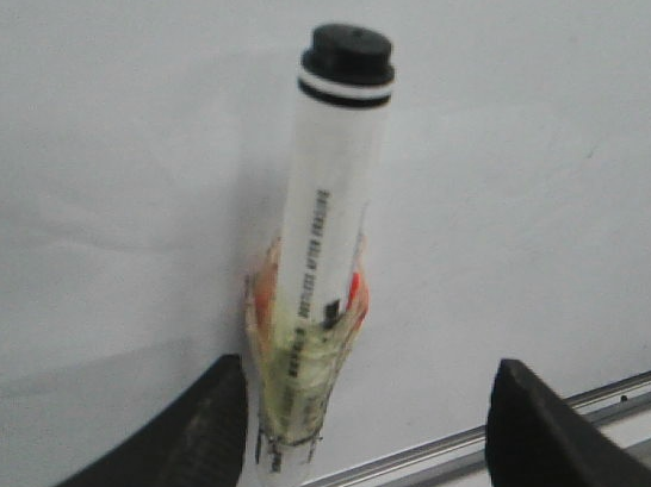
In the tool frame, the up-or-down offset from the tool line to the marker at x=330, y=231 is 1.3 inches up.
Laterally, the marker at x=330, y=231 lies away from the gripper tips by 0.3 inches to the left.
